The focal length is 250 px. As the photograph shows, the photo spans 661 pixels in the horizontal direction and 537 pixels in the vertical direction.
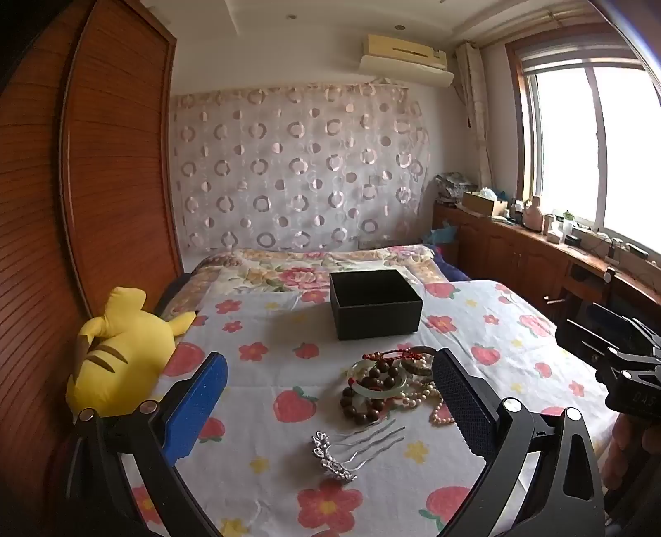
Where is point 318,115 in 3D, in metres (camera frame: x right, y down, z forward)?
(-0.099, -1.392, 1.808)

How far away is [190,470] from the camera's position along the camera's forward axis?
6.57 inches

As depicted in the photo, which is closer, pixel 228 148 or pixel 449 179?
pixel 228 148

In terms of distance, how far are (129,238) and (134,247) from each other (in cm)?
5.3

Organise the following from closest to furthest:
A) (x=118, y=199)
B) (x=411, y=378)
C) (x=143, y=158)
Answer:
(x=411, y=378) → (x=118, y=199) → (x=143, y=158)

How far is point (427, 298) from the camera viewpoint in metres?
0.479

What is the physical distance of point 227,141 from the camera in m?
1.779

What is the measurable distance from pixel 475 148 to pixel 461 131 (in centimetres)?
31.8

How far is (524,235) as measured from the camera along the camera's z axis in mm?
1226

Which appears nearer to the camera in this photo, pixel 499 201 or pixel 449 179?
pixel 499 201

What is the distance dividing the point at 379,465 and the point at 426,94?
2676 millimetres

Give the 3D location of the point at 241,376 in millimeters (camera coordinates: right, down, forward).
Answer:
(-114, 124, 299)

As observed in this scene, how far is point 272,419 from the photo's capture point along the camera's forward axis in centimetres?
24.1

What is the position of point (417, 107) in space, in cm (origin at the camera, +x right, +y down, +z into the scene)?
(80.5, -160.2, 184.4)

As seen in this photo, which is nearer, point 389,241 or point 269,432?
point 269,432

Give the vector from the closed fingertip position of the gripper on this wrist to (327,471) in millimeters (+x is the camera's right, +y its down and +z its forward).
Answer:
(-2, 140, 54)

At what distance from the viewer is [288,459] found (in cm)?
19.7

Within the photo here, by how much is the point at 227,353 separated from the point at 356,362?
0.187m

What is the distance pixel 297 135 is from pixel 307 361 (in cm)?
203.2

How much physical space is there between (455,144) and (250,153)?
6.303 feet

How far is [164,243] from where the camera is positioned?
1070 millimetres

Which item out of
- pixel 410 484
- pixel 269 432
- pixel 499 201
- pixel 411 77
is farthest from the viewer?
pixel 411 77

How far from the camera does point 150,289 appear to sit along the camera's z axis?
930 millimetres

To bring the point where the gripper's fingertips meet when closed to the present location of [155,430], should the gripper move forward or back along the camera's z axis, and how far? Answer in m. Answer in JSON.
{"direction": "back", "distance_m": 0.077}

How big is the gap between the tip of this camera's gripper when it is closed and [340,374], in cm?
19.6

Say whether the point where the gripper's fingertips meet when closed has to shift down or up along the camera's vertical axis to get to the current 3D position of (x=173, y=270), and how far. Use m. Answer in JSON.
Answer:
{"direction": "up", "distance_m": 0.091}

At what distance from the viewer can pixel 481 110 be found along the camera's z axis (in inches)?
62.31
